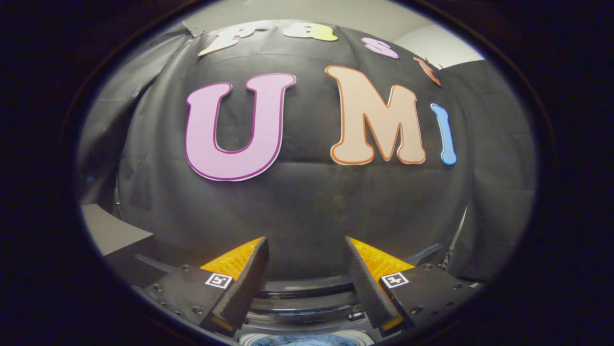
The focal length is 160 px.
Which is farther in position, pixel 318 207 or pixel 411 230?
pixel 411 230

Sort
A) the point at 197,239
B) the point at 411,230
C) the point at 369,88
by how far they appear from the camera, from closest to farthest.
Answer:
the point at 197,239, the point at 369,88, the point at 411,230

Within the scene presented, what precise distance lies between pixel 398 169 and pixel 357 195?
14.7 centimetres

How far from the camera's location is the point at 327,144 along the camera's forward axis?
341 millimetres

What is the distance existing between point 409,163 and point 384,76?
0.34 metres

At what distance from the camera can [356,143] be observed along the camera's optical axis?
34.3 centimetres

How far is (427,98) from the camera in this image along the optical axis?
40.2cm

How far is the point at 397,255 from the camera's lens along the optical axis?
0.40 metres

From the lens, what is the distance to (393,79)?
1.212 feet

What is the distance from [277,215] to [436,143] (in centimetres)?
57.1

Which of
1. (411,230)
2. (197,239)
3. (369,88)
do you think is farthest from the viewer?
(411,230)

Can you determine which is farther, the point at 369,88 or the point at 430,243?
the point at 430,243

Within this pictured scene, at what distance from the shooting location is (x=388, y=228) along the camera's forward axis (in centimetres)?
38.3

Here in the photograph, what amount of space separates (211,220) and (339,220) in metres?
0.31

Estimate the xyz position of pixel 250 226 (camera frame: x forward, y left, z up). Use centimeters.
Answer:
(32.7, 13.7, -12.2)

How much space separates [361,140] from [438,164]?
1.101 feet

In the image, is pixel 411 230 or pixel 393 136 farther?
pixel 411 230

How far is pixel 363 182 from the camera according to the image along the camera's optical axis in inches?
14.21

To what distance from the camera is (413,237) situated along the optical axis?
1.322ft

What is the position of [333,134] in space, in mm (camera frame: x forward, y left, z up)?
(341, -53, 118)

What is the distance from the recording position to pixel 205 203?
30.8 cm

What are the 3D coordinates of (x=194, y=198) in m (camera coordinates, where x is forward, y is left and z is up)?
(0.302, 0.282, -0.053)

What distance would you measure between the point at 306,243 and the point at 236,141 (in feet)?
1.04
